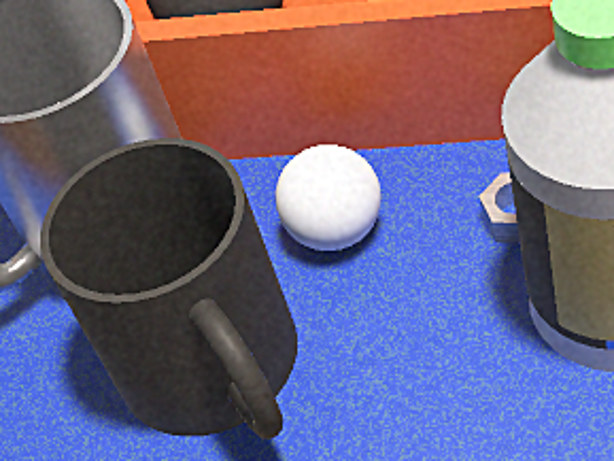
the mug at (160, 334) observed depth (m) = 0.461
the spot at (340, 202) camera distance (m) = 0.523
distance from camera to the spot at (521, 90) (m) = 0.430
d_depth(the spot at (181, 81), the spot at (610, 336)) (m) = 0.089
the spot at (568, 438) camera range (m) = 0.478
